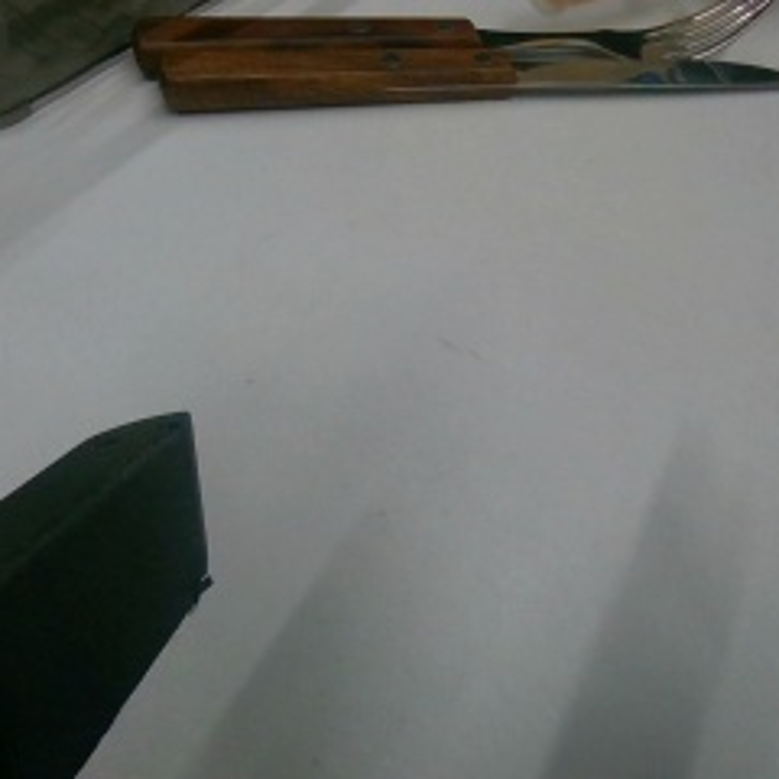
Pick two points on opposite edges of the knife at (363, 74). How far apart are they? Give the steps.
Physical size ≈ 16.8 cm
Edge pixels: (160, 82), (699, 61)
Size in the image = √((699 - 160)² + (82 - 61)²) = 539 px
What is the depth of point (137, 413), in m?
0.136
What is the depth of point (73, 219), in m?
0.162
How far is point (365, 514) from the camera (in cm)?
13.1
